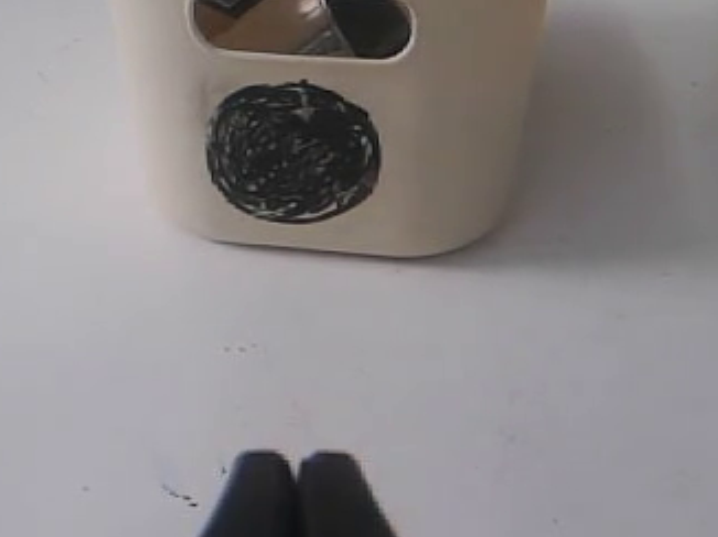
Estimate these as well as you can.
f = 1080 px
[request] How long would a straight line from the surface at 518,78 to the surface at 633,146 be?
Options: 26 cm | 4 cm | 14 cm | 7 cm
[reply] 14 cm
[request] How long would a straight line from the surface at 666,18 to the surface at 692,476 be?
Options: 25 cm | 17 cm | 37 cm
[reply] 37 cm
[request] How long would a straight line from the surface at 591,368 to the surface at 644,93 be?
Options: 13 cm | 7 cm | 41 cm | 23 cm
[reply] 23 cm
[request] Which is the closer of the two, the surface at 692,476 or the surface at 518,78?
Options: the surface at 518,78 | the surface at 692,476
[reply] the surface at 692,476
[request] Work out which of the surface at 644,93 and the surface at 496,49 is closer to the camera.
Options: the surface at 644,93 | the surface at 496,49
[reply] the surface at 496,49
